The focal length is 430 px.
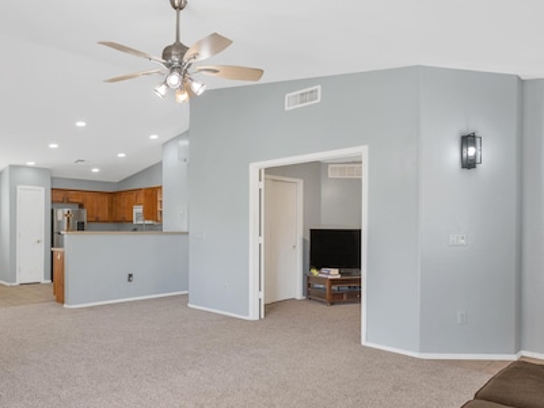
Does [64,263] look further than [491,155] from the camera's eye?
Yes

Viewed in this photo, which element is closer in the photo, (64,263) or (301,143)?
(301,143)

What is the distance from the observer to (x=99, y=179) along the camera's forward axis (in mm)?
10355

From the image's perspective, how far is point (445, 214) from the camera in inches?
165

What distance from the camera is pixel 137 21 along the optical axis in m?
3.52

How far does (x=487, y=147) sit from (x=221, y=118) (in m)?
3.15

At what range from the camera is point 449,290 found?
4.17 meters

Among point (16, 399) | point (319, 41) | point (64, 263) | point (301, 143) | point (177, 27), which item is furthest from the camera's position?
point (64, 263)

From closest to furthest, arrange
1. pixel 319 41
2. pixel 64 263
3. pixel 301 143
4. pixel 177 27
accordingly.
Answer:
pixel 177 27 → pixel 319 41 → pixel 301 143 → pixel 64 263

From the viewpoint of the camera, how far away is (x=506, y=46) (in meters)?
3.64

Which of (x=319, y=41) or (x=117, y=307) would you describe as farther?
(x=117, y=307)

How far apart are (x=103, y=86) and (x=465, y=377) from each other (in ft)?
16.5

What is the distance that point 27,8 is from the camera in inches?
130

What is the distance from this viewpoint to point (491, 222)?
4.20 metres

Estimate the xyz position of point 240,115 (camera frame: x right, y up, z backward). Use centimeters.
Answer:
(-43, 113, -565)

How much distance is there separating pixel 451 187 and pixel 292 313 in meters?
2.65

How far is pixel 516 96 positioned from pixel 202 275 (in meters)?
4.09

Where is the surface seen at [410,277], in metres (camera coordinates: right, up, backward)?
(1.27, -0.70, -4.20)

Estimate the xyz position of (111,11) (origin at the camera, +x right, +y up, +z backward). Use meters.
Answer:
(-1.27, 1.52, -3.36)

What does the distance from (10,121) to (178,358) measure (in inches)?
184

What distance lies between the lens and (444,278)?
4.17m

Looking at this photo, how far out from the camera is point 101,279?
6.19m

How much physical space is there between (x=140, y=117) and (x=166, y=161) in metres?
1.80
